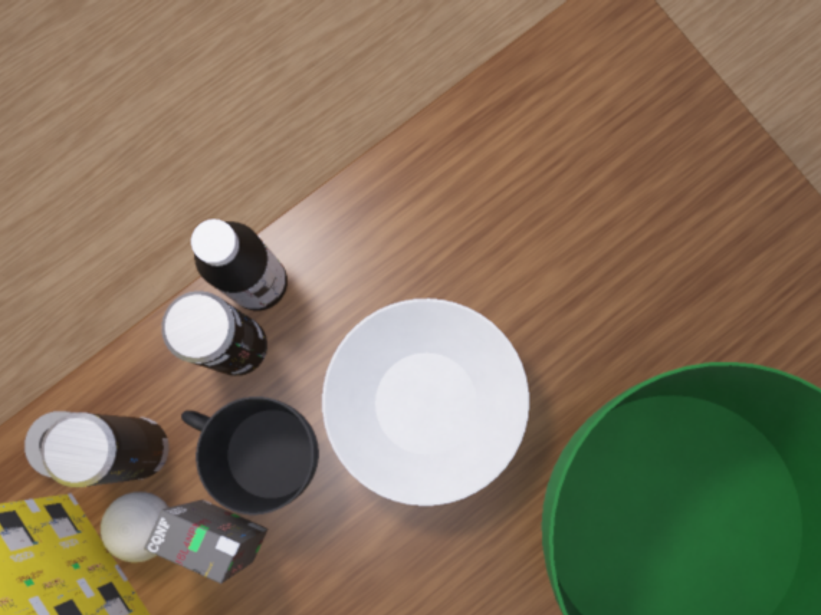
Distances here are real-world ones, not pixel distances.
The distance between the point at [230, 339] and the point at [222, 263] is 5.5 centimetres.
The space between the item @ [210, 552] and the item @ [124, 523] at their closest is 0.6 centimetres.
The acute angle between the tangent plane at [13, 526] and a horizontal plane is 90°.
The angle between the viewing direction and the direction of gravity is 9°.
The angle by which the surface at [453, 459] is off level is 52°.
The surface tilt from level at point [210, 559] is 0°.
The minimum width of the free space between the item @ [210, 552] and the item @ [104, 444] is 4.4 centimetres.
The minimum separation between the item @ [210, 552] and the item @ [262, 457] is 1.3 centimetres.
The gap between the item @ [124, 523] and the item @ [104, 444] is 1.0 centimetres.
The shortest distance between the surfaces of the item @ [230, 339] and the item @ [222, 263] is 0.7 centimetres.
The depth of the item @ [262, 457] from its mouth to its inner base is 7.1 centimetres.
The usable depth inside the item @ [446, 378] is 5.0 centimetres.
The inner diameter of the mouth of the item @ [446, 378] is 16.3 centimetres.
